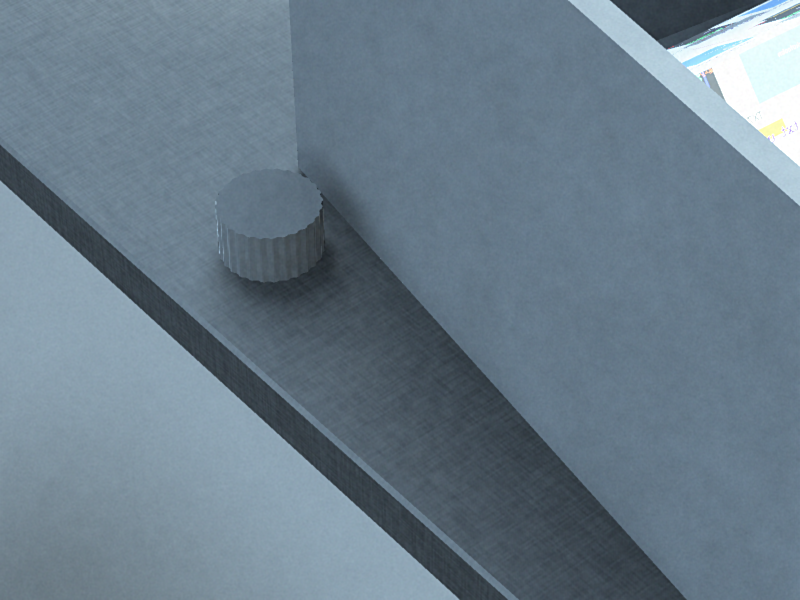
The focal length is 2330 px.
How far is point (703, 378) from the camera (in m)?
0.806
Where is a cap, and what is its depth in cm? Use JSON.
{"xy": [270, 225], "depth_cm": 100.5}
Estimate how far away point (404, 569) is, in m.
1.773
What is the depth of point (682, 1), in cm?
112.8
